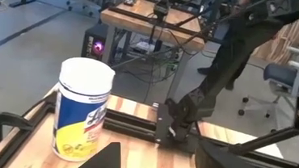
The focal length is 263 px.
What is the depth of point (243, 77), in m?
3.912
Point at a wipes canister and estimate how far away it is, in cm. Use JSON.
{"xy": [83, 109], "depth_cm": 51.6}
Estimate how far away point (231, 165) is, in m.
0.081
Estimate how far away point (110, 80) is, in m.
0.530
